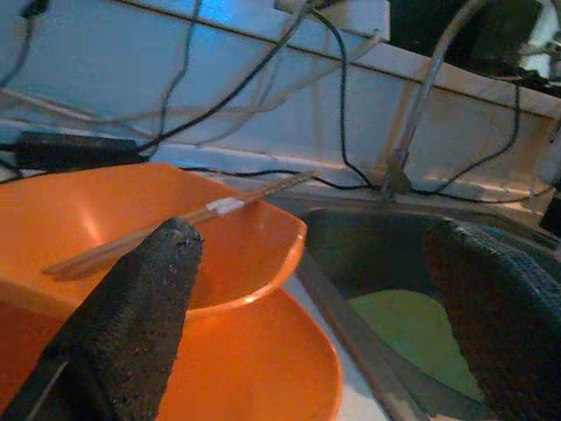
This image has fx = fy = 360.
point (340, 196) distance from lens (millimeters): 575
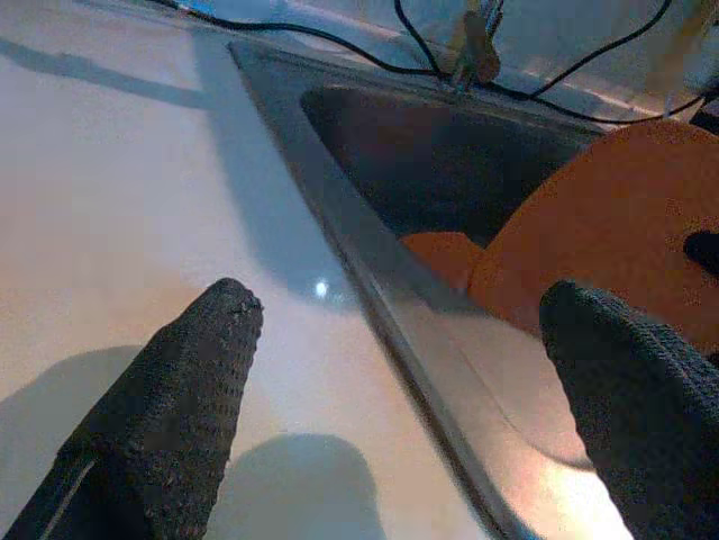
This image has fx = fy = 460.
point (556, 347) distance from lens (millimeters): 96
